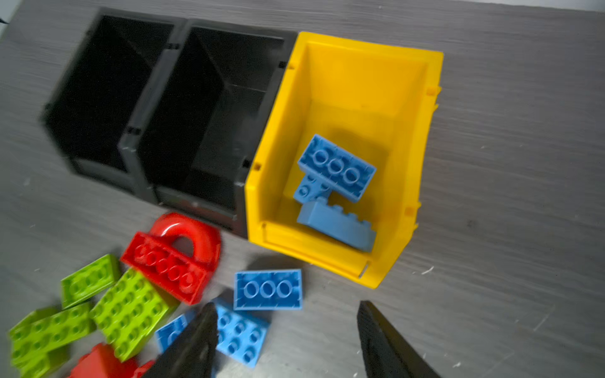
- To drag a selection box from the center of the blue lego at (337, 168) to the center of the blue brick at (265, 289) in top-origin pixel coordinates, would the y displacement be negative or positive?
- positive
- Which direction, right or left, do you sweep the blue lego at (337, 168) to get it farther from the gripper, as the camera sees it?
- right
